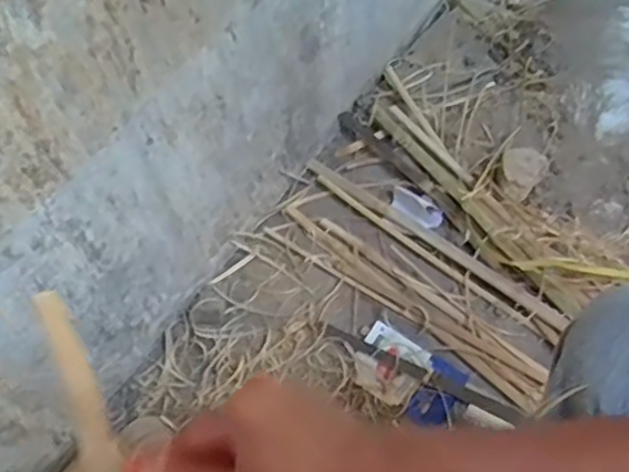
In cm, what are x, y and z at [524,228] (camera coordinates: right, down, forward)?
(29.9, -1.1, 97.4)

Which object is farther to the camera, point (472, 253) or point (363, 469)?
point (472, 253)

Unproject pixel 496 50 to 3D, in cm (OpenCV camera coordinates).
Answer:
(33.3, -34.0, 125.7)

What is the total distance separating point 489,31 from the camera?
130.7 cm

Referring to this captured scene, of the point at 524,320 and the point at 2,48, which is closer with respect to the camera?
the point at 2,48

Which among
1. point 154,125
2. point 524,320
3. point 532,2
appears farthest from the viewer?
point 532,2

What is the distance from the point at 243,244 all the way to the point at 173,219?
165 millimetres

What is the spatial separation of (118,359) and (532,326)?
0.552m

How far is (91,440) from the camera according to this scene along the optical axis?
0.425 metres

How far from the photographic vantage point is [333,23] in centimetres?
107.2

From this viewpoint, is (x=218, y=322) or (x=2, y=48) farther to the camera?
(x=218, y=322)

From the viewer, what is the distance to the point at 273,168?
107.4 centimetres

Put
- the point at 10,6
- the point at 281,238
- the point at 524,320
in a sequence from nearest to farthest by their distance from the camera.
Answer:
the point at 10,6, the point at 524,320, the point at 281,238

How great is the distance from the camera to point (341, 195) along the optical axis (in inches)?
43.82

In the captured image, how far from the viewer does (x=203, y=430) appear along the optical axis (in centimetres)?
40.3

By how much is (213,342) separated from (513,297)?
1.371ft

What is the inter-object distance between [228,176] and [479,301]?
0.392 meters

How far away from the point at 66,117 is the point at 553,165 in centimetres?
71.8

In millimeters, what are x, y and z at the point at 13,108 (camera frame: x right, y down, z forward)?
(-278, -118, 675)

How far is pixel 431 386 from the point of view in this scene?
0.886 metres

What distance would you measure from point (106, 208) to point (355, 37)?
527 millimetres

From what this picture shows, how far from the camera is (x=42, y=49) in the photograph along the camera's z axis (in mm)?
674

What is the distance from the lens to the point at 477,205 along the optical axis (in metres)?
1.016
